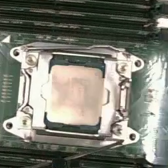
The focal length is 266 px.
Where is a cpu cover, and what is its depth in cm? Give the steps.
Position in the image: (29, 86)
Edge pixels: (19, 90), (128, 98)
Size in the image = √((128 − 19)² + (98 − 90)²) = 109 px
True size ≈ 8.2 cm
Distance = focal length × true size / size in the image = 266 × 8.2 / 109 = 20.0 cm
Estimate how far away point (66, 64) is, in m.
0.199
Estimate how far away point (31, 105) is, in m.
0.197
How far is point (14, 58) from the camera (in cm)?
20.5
